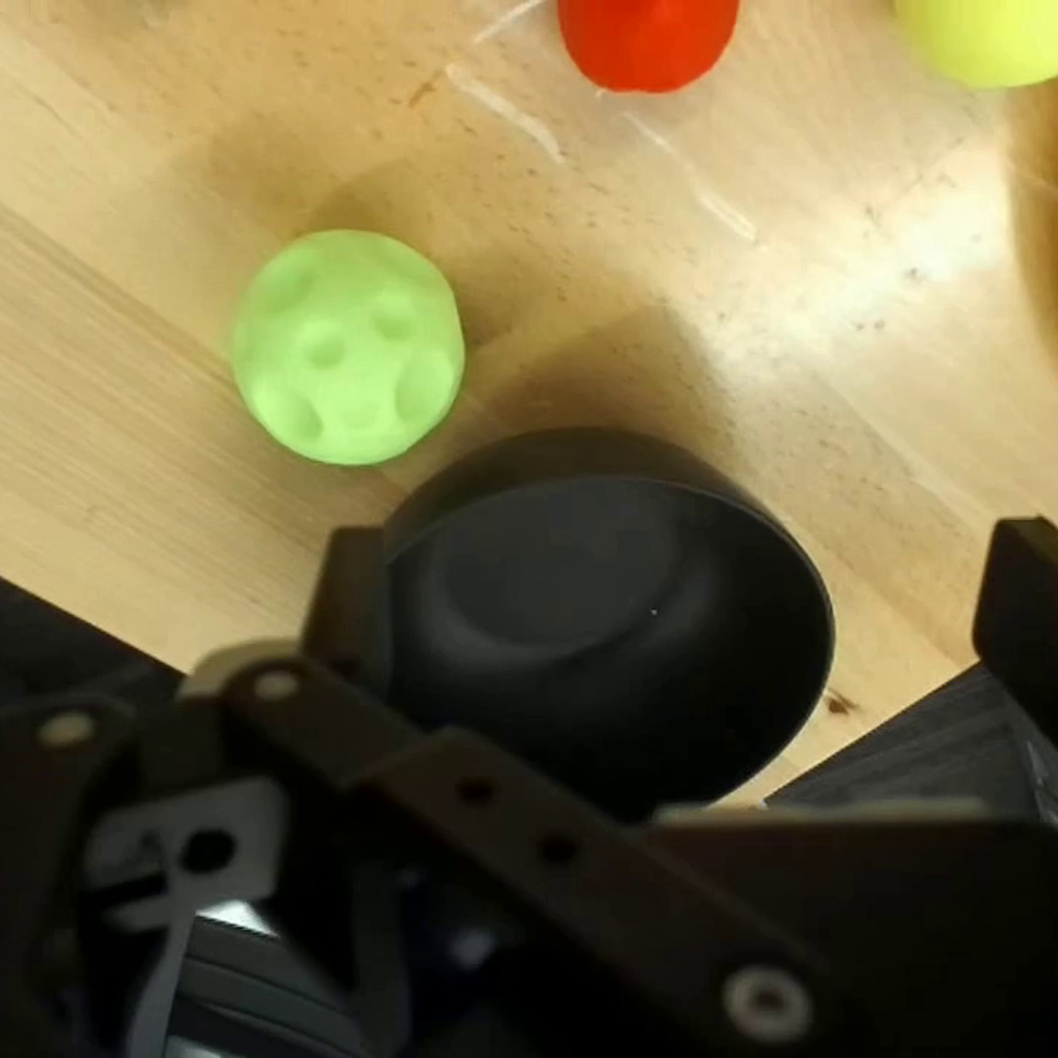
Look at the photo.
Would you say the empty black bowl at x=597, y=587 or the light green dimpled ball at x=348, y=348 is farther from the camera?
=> The empty black bowl
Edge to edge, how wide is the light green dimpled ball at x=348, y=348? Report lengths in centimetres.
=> 6.3 centimetres
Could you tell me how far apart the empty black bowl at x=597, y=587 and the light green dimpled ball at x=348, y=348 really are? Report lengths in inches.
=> 6.3 inches
